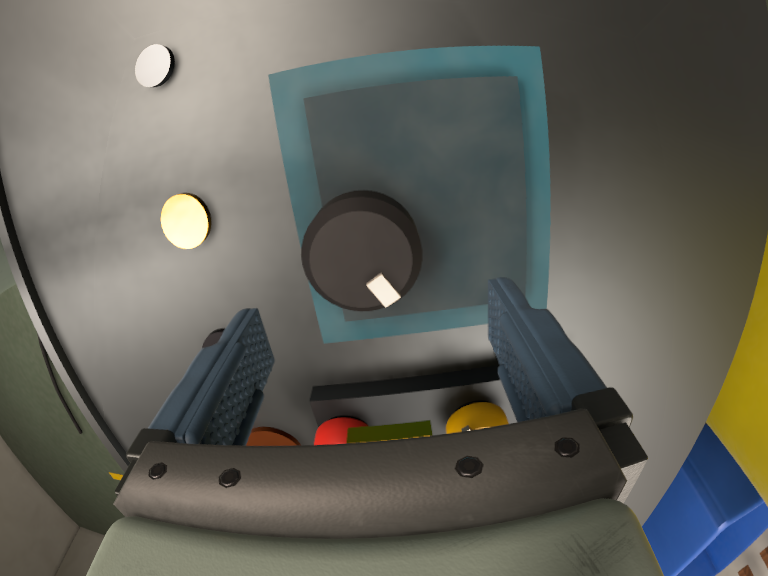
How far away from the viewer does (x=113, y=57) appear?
0.236 metres

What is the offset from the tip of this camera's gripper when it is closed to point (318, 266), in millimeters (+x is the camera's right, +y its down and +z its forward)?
(-31, -26, 40)

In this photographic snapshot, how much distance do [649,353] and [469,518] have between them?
461 millimetres

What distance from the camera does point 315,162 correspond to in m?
0.197

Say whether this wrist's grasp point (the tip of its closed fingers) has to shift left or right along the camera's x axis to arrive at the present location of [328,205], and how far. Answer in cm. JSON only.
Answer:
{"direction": "left", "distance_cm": 2.5}

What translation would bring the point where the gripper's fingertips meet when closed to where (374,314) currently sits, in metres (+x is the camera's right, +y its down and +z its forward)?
(-0.002, 0.002, 0.084)

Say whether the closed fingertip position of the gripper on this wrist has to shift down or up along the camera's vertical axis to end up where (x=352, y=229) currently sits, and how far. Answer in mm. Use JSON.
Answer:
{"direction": "up", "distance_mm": 44}

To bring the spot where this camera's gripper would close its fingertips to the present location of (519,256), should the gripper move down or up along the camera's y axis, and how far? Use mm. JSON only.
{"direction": "up", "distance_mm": 34}

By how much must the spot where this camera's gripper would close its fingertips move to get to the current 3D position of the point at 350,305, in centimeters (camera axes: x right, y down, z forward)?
(-1.5, -0.5, 5.0)

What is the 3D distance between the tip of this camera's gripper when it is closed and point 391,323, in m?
0.097

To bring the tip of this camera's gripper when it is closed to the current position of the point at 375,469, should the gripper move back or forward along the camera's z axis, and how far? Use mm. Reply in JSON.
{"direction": "back", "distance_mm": 95}

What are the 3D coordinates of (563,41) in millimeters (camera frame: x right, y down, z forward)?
(153, -210, 240)

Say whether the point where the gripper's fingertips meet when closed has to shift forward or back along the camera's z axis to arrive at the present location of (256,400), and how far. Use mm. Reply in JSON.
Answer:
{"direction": "back", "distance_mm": 24}

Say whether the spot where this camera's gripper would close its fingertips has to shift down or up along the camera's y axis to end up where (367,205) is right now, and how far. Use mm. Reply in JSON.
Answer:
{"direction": "up", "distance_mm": 56}

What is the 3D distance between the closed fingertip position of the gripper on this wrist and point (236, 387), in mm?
62

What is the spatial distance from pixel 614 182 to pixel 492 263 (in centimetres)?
18.5

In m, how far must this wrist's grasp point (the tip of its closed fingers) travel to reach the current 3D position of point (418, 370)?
0.238

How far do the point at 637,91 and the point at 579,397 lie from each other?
33.3 cm

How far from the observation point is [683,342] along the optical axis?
370 mm

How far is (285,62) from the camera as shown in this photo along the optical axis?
253mm
